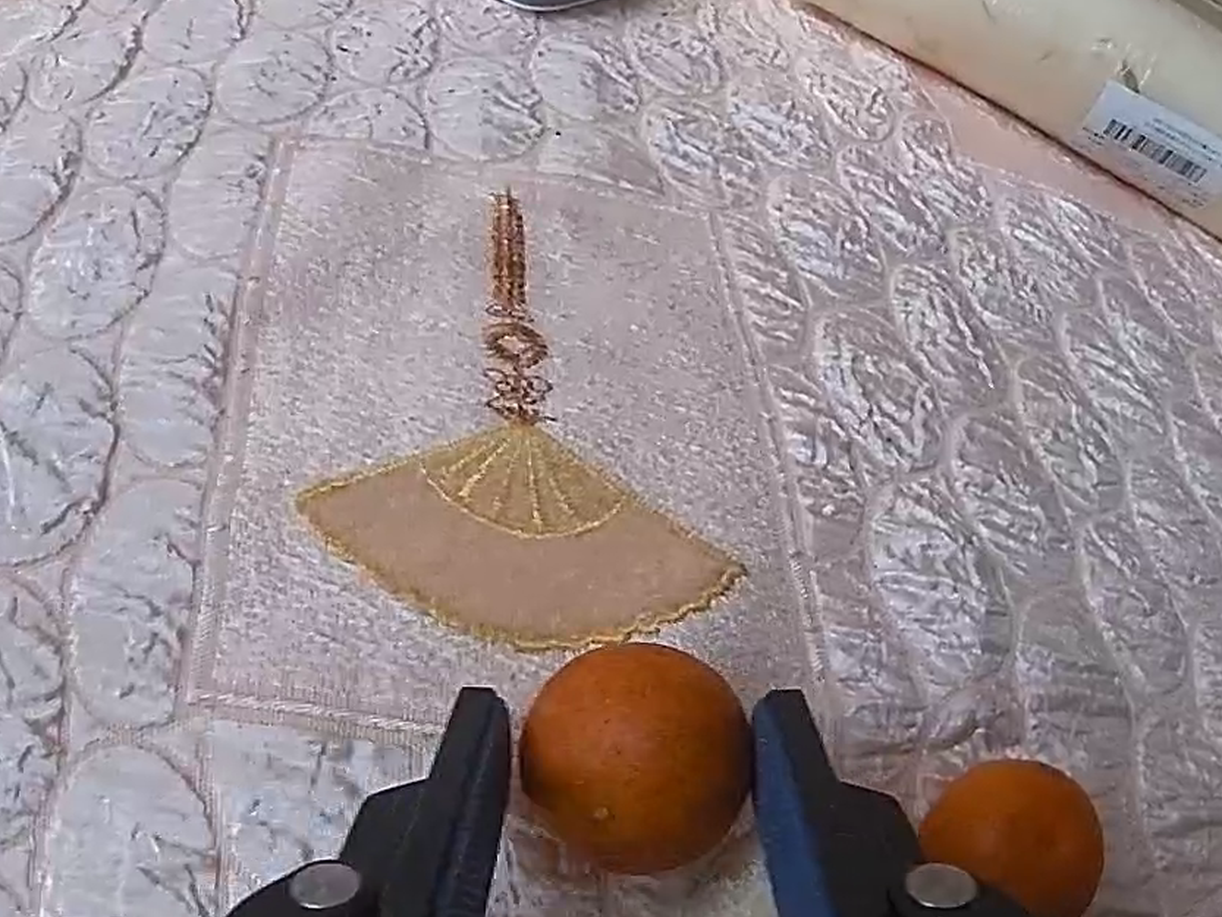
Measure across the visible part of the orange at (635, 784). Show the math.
True size ~ 3.2 cm
Edge pixels: (635, 643), (635, 875)
Size in pixels = 875 - 643 = 232 px
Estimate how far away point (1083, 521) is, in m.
0.192
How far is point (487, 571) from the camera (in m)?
0.148
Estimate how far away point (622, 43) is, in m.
0.241
